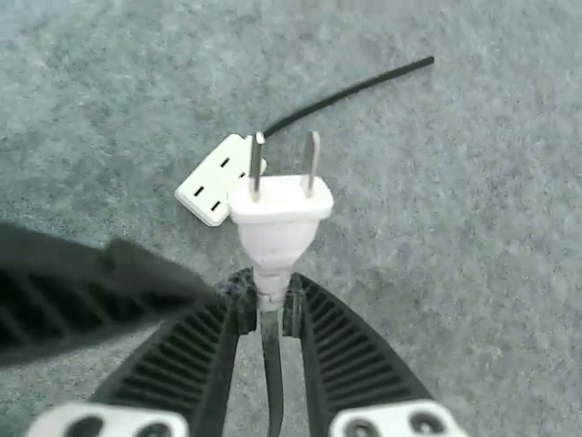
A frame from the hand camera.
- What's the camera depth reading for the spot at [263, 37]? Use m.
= 0.252
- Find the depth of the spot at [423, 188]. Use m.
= 0.277
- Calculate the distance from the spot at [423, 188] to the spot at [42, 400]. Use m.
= 0.260
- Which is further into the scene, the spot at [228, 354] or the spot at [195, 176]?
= spot at [195, 176]
